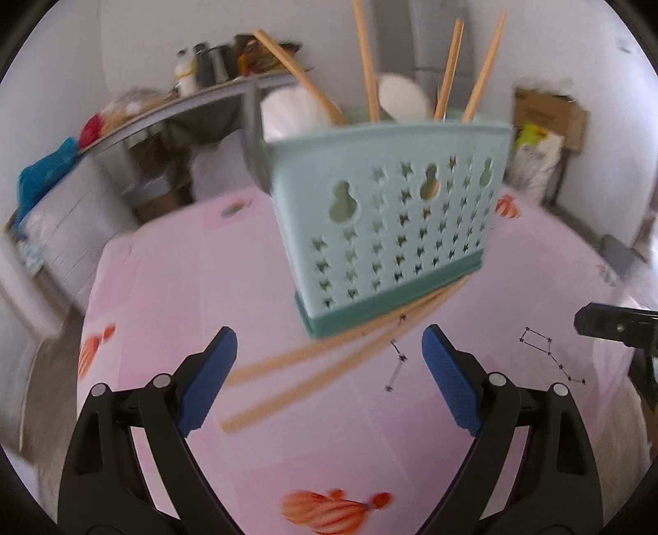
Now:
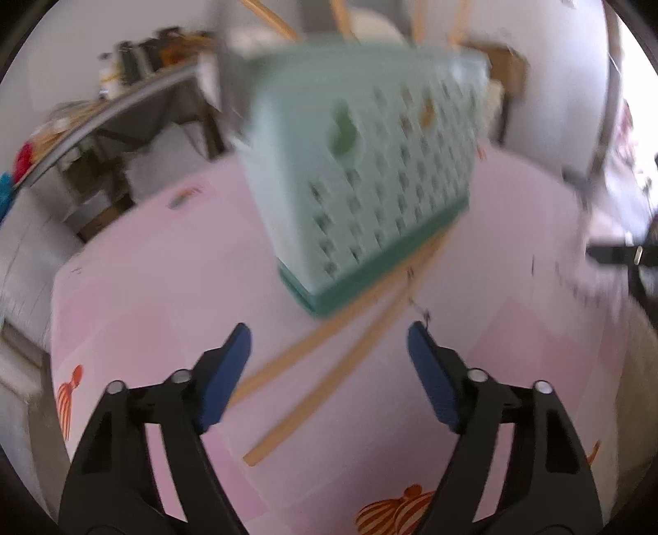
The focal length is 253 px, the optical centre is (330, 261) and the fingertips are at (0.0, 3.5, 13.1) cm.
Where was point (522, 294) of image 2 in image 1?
[503, 356]
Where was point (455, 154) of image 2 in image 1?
[465, 220]
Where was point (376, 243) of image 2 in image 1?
[373, 288]
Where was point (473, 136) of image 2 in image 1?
[488, 202]
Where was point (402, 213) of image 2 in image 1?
[400, 267]
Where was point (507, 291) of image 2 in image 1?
[488, 350]
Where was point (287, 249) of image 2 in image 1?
[297, 280]
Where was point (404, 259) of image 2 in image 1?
[401, 306]
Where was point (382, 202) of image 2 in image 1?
[380, 258]
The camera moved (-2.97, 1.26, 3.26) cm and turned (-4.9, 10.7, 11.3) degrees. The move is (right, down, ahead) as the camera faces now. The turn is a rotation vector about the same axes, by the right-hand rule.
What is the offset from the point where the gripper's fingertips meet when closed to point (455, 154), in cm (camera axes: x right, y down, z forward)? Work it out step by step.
Match in image 1: (465, 220)
Lens distortion: too large to triangulate
Estimated depth ≈ 15.8 cm
Right of the camera ≈ 9.2 cm
Down from the camera ≈ -7.9 cm
From the fingertips = (right, down, depth) − fingertips = (9.2, -7.9, 15.8) − (0.0, 3.5, 13.1) = (9.2, -11.4, 2.7) cm
Is that point where the fingertips would close? no
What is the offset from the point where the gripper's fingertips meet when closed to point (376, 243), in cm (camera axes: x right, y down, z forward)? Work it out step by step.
Match in image 1: (373, 288)
Lens distortion: small
Without the rotation = (373, 288) rotated by (4.9, -10.7, -11.3) degrees = (328, 262)
Disparity in x = 328 − 376 = -48 px
Pixels from centre = 328 − 330 = -2 px
Depth = (focal length × move right − pixels from centre × move ahead) ÷ disparity = (253 × (-2.97) − (-2) × 3.26) ÷ (-48) = (-751.41 − (-6.52)) ÷ (-48) = -744.89 ÷ (-48) = 15.5 cm
Right of the camera = (x − centre x) × depth ÷ focal length = (376 − 330) × 15.5 ÷ 253 = 2.8 cm
Down from the camera = (y − centre y) × depth ÷ focal length = (243 − 261) × 15.5 ÷ 253 = -1.1 cm
From the fingertips = (right, down, depth) − fingertips = (2.8, -1.1, 15.5) − (0.0, 3.5, 13.1) = (2.8, -4.6, 2.4) cm
Is that point where the fingertips would close? no
